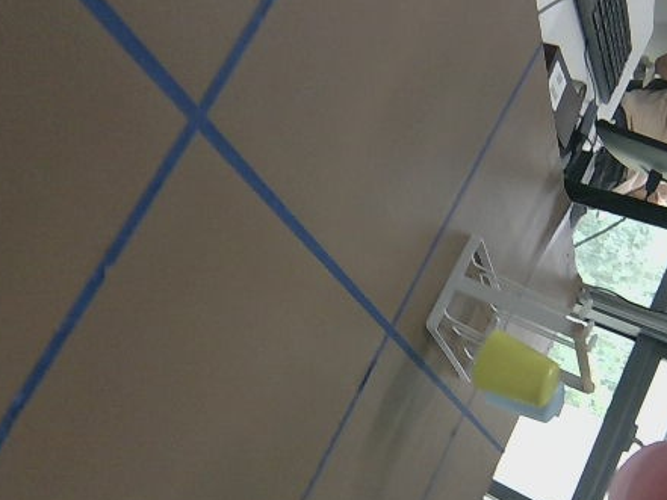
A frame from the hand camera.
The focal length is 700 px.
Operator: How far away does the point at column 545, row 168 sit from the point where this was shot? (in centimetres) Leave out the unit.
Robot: 102
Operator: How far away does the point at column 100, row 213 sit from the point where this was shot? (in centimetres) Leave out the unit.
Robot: 40
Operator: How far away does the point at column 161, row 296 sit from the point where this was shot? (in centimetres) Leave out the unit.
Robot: 46
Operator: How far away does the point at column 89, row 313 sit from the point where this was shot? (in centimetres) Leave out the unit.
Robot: 42
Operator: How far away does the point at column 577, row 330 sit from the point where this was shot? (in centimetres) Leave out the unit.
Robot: 77
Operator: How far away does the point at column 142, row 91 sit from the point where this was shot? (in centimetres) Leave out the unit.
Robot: 39
